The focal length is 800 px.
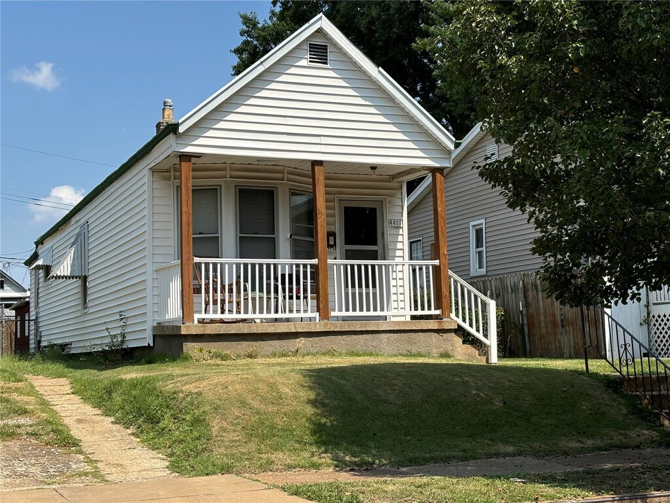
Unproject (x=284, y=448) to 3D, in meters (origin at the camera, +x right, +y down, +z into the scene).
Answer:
(-0.58, 2.24, 9.10)

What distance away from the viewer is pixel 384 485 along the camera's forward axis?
754 cm

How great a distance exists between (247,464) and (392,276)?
31.6ft

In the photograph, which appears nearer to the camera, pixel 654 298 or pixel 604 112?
pixel 604 112

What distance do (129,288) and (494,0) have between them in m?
10.1

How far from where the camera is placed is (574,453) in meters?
9.77

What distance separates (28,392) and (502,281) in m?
12.6

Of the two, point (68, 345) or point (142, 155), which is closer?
point (142, 155)

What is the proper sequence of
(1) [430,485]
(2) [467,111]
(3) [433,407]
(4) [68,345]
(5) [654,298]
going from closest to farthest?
1. (1) [430,485]
2. (3) [433,407]
3. (5) [654,298]
4. (4) [68,345]
5. (2) [467,111]

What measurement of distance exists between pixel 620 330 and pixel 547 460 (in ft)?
30.6

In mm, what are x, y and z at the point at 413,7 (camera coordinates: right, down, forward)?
(3296, -10273, 33812)

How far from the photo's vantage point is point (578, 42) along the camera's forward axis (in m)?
8.68

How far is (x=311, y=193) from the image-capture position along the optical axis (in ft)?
55.5

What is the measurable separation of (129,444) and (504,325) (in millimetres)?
12688

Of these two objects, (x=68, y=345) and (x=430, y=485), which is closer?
(x=430, y=485)

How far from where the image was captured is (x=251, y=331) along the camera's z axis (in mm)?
14117

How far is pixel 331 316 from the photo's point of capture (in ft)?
49.4

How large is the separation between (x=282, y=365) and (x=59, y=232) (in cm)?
1432

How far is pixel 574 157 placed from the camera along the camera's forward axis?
26.7 ft

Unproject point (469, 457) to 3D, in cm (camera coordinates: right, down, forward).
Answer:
(156, 239, 932)

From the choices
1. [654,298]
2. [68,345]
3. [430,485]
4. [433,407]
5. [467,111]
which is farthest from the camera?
[467,111]

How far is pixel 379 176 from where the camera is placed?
17.8 m

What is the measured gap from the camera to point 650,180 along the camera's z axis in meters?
7.76
